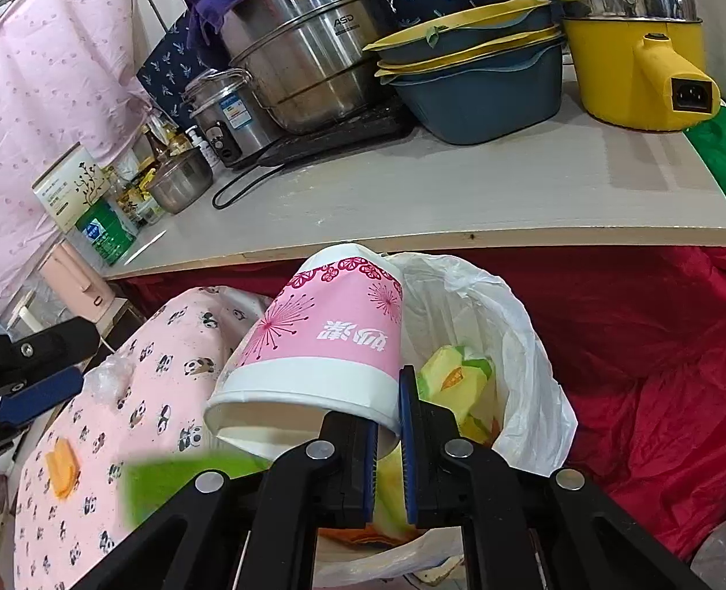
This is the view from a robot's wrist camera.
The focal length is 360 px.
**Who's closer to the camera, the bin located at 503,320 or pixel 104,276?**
bin located at 503,320

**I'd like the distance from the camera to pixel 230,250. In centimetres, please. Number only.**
44.8

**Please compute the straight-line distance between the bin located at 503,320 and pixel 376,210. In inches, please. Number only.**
7.3

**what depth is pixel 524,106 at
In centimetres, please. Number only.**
31.7

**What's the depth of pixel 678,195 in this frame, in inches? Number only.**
7.2

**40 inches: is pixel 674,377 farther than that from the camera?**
No.

